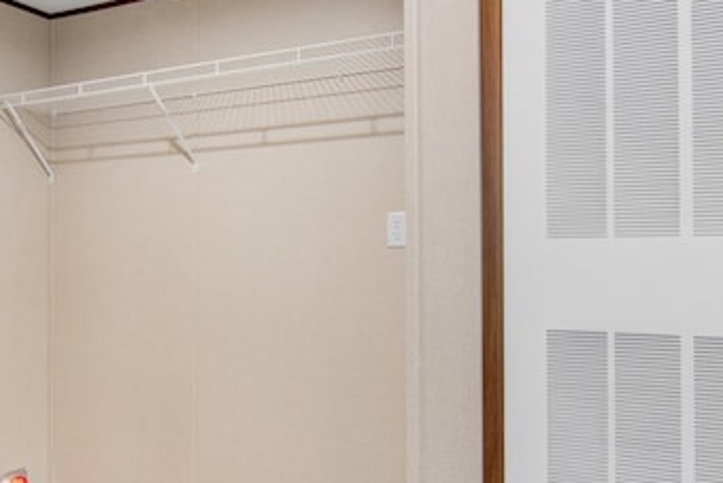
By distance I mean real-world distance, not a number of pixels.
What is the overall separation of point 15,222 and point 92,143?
1.69 feet

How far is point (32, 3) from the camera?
316 cm

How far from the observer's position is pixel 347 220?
267 cm

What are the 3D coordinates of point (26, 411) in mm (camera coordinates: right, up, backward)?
(-1588, -808, -3127)

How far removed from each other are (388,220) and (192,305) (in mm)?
960

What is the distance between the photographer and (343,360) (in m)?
2.67

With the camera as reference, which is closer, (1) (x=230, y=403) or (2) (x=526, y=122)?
(2) (x=526, y=122)

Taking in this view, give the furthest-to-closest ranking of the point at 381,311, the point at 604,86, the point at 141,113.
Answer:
the point at 141,113 → the point at 381,311 → the point at 604,86

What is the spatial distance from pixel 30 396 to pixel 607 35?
115 inches

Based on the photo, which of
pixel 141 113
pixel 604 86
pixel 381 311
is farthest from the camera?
pixel 141 113

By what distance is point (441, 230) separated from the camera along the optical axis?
5.12 ft

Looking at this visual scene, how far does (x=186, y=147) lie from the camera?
295cm

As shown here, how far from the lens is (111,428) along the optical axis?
10.2 ft

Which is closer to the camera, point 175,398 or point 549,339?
point 549,339

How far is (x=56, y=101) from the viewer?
3.03m

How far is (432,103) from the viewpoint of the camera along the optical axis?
1.57 metres

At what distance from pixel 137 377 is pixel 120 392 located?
13cm

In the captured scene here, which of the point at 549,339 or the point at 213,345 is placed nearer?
the point at 549,339

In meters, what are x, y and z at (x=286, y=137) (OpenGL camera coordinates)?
(-0.31, 0.42, -2.79)

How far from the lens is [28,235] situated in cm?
317

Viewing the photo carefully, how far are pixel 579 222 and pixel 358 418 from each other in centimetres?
146

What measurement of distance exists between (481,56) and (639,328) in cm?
64

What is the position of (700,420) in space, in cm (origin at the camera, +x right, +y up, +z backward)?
(62, -33, -136)
